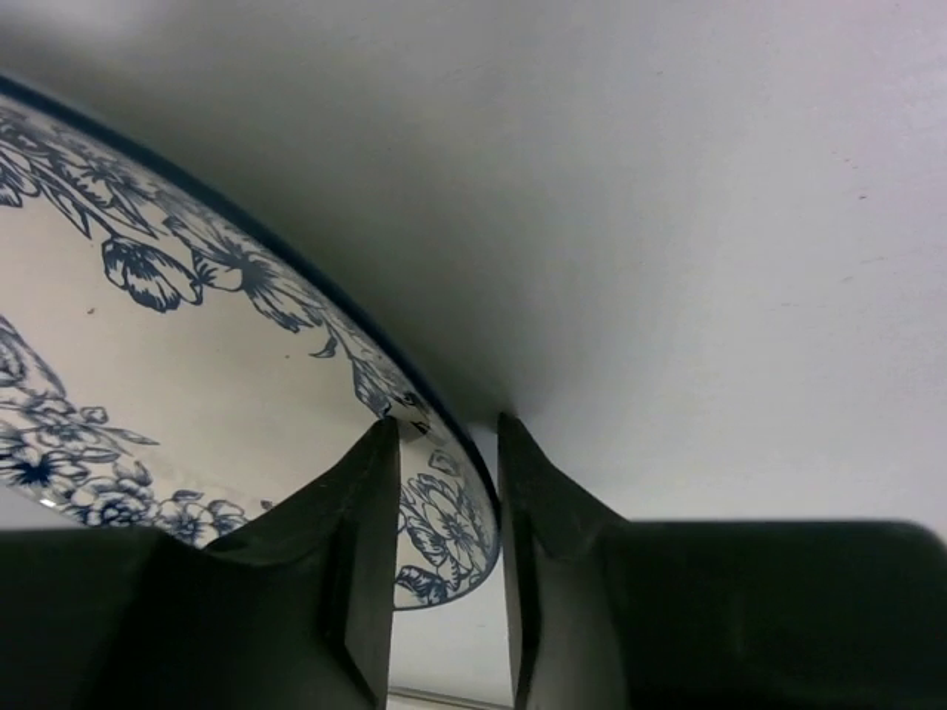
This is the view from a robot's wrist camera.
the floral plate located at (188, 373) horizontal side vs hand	Left.
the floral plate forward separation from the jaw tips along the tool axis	1.0 cm.
